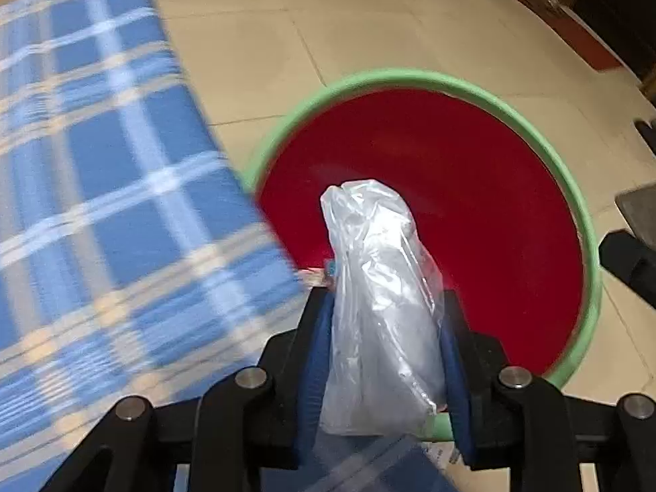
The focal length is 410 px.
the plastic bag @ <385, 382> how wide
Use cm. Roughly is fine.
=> 3 cm.
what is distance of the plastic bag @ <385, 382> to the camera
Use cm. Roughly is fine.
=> 10 cm.
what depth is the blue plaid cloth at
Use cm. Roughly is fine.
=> 14 cm.
